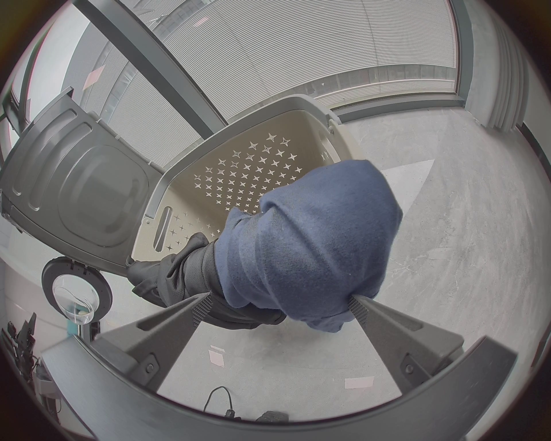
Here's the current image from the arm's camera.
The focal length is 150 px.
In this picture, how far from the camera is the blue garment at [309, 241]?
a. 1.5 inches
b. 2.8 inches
b

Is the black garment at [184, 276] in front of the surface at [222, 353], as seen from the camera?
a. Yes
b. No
a

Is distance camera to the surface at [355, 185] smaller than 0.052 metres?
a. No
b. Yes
a

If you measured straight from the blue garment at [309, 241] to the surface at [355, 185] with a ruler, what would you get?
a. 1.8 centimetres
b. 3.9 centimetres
b

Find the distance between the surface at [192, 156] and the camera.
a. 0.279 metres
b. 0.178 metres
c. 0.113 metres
a

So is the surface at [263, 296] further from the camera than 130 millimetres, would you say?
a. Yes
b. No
b

